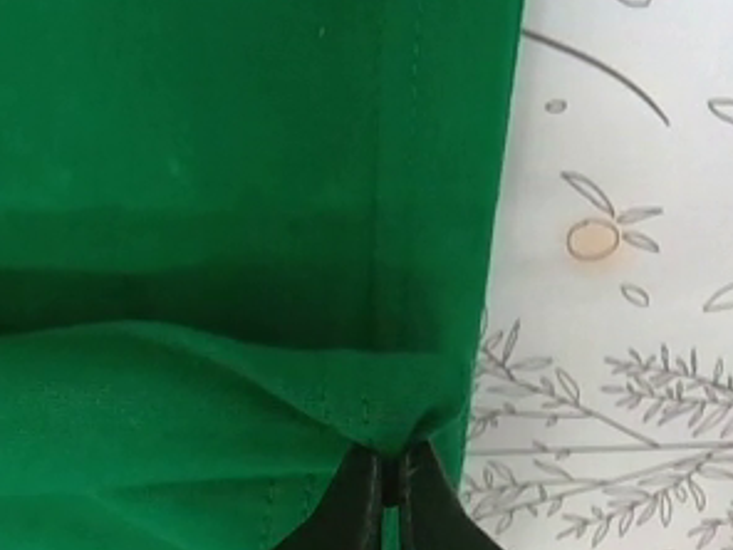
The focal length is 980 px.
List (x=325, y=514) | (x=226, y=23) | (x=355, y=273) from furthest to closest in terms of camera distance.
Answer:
(x=355, y=273) > (x=226, y=23) > (x=325, y=514)

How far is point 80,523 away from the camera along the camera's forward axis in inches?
7.34

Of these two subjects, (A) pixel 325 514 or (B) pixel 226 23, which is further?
(B) pixel 226 23

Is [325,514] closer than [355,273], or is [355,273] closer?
[325,514]

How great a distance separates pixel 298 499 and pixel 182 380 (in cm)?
3.2

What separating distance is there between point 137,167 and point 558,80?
0.067m

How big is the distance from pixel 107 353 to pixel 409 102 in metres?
0.065

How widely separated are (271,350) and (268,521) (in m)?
0.035

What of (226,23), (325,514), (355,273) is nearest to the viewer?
(325,514)

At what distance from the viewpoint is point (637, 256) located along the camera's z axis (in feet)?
0.544

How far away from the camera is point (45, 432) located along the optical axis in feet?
0.533

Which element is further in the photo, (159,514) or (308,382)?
(159,514)

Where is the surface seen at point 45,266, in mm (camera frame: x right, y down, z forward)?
(-54, -1, 166)

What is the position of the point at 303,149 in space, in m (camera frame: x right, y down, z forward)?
(-0.010, -0.019, 0.153)

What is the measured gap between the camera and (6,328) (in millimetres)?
173

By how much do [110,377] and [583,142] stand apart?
8.6 cm

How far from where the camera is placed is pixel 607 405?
0.185 m

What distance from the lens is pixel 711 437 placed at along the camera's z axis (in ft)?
0.620

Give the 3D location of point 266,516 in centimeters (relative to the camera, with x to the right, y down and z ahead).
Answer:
(-1.8, 4.4, 17.7)

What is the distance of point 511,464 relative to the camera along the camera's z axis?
0.194 m

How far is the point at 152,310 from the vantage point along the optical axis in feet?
0.555

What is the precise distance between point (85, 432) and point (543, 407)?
3.31 inches

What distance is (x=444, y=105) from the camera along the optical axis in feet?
0.483
